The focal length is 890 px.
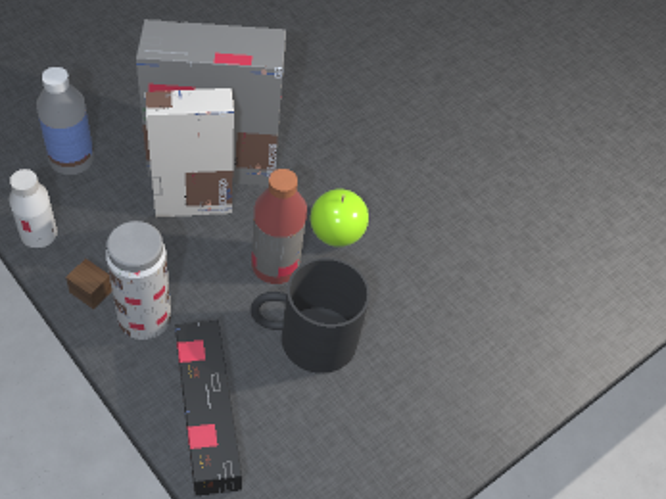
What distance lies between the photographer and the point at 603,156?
1216 mm

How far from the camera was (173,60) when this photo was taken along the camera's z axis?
96.2 centimetres

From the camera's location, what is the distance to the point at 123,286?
35.13 inches

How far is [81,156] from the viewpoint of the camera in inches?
43.00

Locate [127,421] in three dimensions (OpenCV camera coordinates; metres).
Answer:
(-0.217, 0.183, 0.923)

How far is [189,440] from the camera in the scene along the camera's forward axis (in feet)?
2.880

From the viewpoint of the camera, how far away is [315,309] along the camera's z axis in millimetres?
1026

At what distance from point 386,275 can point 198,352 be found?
0.842 ft

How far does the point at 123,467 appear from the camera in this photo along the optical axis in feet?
5.309

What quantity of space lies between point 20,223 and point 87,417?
2.494 ft

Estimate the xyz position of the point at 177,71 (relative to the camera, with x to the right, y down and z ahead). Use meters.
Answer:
(-0.171, -0.195, 0.974)

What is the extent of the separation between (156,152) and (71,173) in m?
0.179

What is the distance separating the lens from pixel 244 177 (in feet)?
3.662

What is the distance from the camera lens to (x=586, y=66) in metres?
1.315

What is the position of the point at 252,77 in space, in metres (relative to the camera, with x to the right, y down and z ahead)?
(-0.089, -0.188, 0.980)

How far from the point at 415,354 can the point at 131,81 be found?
548mm
